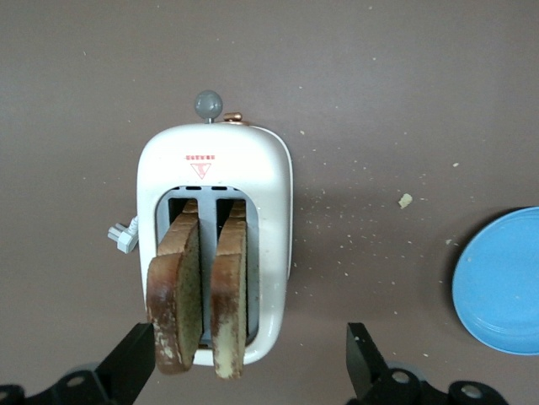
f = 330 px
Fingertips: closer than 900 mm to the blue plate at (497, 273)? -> Yep.
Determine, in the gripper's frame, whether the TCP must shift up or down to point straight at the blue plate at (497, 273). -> Down.
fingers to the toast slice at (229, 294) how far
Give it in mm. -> 47 mm.
